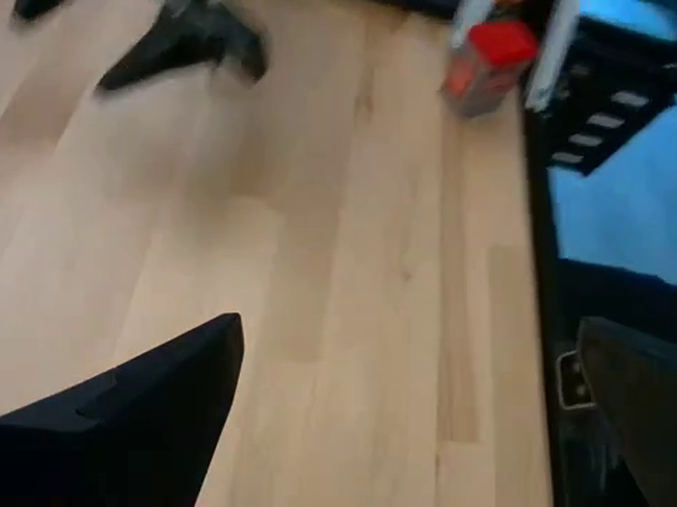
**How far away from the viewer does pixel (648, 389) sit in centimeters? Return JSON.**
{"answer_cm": 8.0}

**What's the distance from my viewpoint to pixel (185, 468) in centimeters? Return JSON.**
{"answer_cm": 8.2}

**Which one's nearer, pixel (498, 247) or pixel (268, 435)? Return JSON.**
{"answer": "pixel (268, 435)"}

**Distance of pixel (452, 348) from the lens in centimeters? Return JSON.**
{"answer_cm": 36.7}

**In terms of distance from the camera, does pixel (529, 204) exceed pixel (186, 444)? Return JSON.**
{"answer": true}

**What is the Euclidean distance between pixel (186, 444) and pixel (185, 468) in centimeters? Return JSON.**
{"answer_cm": 0.4}

